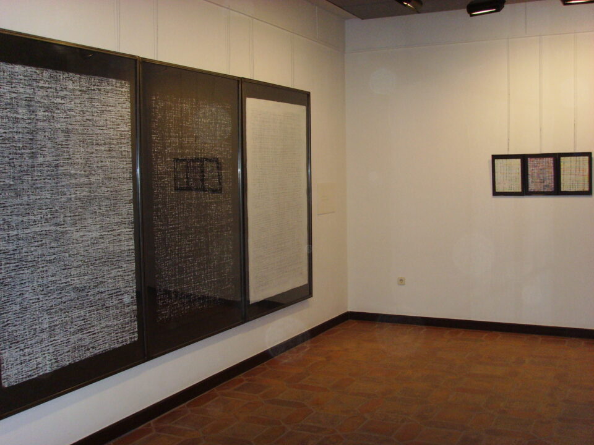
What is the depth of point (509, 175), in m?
6.16
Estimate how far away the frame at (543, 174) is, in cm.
604.4
